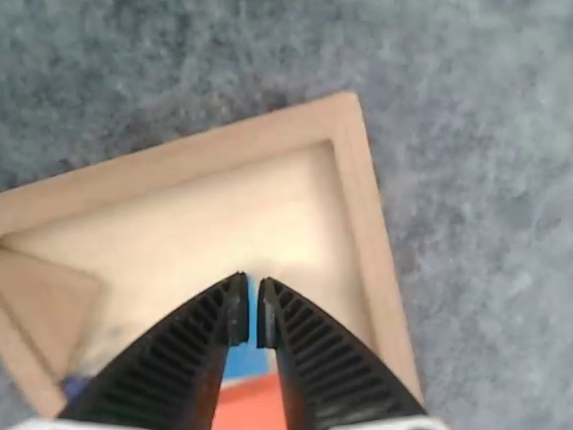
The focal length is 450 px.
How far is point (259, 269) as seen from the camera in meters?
0.14

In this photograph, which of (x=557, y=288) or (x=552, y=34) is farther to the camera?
(x=557, y=288)

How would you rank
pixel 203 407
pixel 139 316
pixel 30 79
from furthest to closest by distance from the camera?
pixel 139 316, pixel 30 79, pixel 203 407

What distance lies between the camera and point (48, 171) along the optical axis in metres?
0.12

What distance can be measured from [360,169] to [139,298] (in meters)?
0.08

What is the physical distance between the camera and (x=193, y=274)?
0.14 metres

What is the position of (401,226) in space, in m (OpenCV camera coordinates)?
(0.037, 0.004, 0.143)

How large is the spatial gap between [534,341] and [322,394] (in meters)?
0.12

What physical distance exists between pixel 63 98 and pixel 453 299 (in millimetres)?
135

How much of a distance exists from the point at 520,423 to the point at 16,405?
7.41 inches

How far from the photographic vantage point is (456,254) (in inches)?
5.87

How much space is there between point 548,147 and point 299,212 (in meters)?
0.08

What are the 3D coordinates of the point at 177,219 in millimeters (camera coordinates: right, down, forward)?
(-32, 1, 131)

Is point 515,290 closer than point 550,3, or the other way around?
point 550,3

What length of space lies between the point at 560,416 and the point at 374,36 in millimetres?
169

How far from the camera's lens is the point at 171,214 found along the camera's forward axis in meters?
0.13

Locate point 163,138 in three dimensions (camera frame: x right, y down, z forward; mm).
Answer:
(-34, -21, 124)

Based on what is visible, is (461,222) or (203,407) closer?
(203,407)

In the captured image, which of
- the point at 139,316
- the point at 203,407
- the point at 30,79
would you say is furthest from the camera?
the point at 139,316

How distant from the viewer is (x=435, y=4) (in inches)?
4.75

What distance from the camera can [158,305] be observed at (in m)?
0.14

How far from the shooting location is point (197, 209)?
0.429 ft

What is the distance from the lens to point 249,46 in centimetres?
11.8
